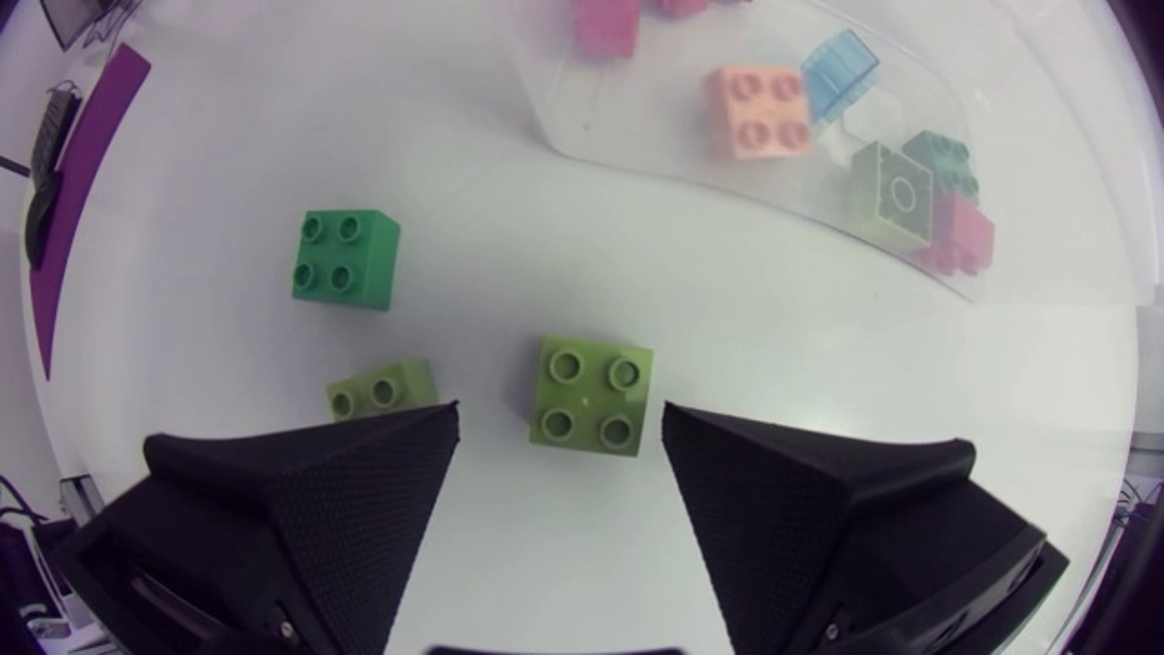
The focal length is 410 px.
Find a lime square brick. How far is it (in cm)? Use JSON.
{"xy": [592, 393], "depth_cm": 11.2}
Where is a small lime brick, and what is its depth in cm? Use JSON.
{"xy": [381, 390], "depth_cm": 11.6}
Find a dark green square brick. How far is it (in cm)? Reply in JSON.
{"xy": [346, 259], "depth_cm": 12.0}
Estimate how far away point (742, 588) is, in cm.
6.4
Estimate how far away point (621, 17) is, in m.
0.112
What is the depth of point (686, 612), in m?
0.121
